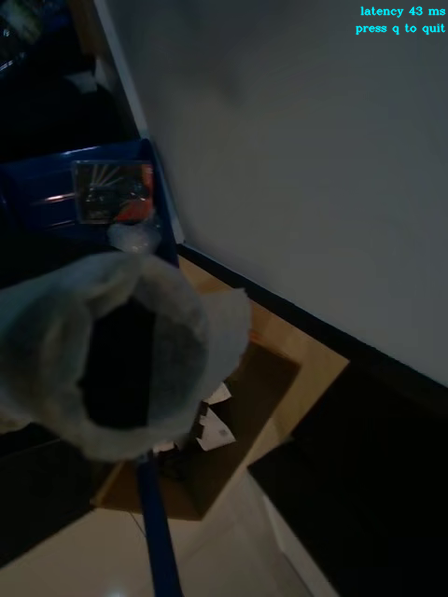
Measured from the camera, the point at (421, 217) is 23.6 centimetres away.
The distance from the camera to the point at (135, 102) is 60.3 centimetres.
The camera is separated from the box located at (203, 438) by 89.6 centimetres.
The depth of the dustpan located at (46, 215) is 63.4 centimetres.
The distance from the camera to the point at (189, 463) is 93.9 centimetres.
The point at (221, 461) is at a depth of 89.1 centimetres.
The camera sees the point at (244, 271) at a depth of 52.9 centimetres.
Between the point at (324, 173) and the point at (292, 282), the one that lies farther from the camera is the point at (292, 282).
